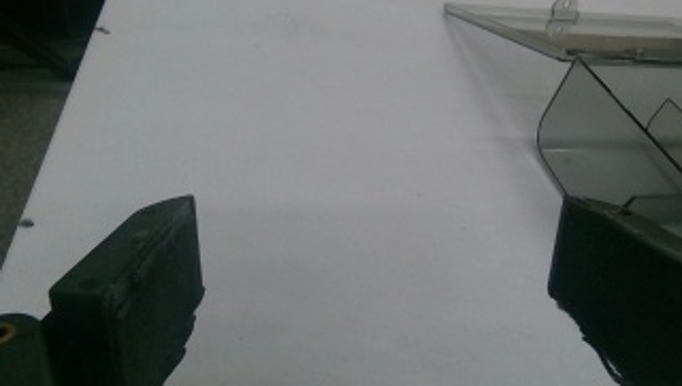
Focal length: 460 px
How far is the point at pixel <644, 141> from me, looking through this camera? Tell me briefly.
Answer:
163 mm, roughly.
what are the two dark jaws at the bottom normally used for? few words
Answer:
gripping and holding objects
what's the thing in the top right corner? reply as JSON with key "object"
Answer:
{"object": "clear plastic container or holder"}
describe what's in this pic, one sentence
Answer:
Two dark gripper fingers are open over a mostly bare white surface, with clear plastic pieces at the upper right.
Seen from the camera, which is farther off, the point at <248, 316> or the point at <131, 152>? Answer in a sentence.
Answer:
The point at <131, 152> is further away.
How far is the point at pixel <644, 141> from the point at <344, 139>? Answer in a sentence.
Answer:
It comes to 113 mm.
